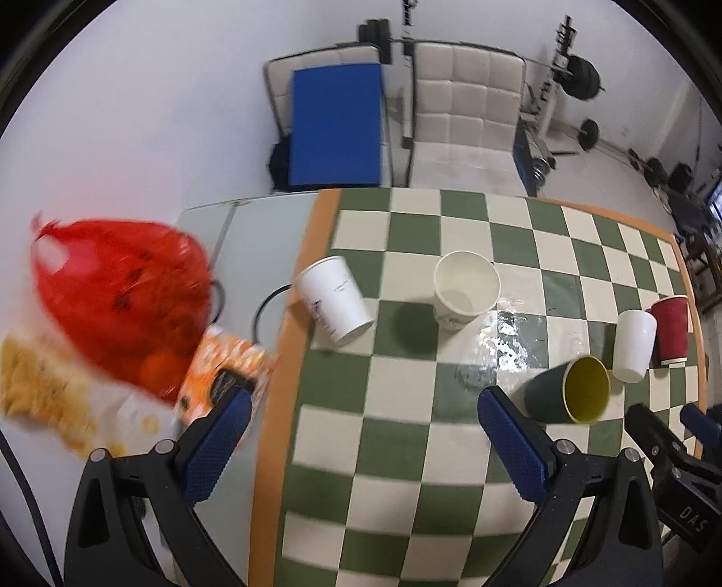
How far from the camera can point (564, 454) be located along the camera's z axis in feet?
0.20

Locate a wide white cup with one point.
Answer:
(465, 287)

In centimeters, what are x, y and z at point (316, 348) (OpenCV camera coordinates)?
(-6.0, 5.4, 35.2)

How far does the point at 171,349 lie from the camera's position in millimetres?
317

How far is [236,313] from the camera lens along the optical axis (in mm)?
389

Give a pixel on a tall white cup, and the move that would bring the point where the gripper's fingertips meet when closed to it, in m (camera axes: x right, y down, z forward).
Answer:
(334, 297), offset (-0.032, -0.045, 0.178)

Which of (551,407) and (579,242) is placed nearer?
(551,407)

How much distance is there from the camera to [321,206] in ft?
1.45

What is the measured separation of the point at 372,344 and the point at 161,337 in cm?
28.9

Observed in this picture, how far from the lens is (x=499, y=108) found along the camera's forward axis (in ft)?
2.36

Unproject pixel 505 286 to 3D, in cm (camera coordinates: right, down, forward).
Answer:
(20.1, -2.9, 35.4)

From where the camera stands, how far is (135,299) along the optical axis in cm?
26.2

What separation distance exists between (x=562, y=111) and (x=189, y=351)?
2.72 metres

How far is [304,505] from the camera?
0.903ft

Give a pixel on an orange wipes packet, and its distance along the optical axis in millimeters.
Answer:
[220,370], 297 millimeters

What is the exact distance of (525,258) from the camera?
0.37 meters

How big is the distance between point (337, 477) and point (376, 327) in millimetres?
198

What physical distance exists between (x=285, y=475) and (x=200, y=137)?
0.72 m

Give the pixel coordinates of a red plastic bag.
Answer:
[122,303]

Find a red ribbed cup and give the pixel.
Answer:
(672,330)

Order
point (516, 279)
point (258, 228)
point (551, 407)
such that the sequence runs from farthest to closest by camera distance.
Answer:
point (258, 228)
point (516, 279)
point (551, 407)

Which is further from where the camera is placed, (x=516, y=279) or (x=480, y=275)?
(x=516, y=279)
